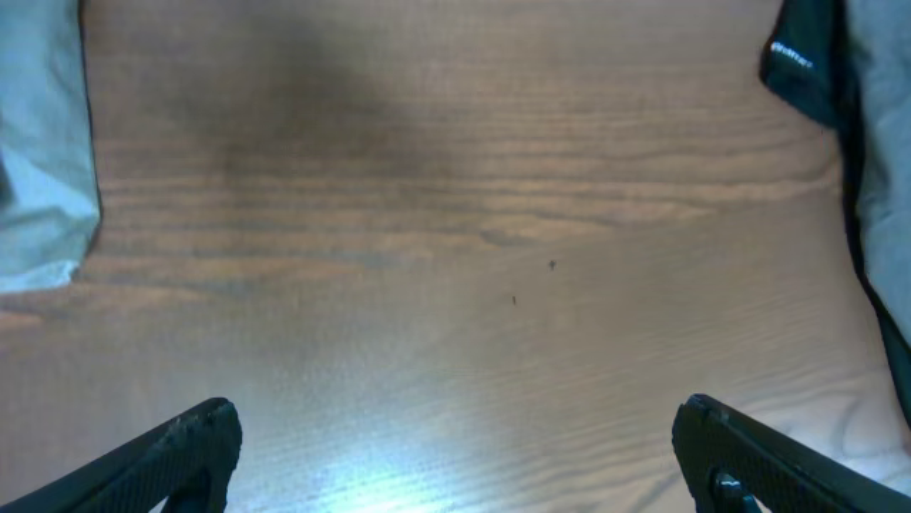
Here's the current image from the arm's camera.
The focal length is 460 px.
Prompt: Sideways move to line up with the grey cloth near <49, 191>, please. Reply in plain English.
Response: Roughly 20 cm to the left.

Prompt: How far ahead of your fingertips is the grey cloth near <49, 191>, counting only the way the gripper faces? Reply in plain English.
Response: Close to 15 cm.

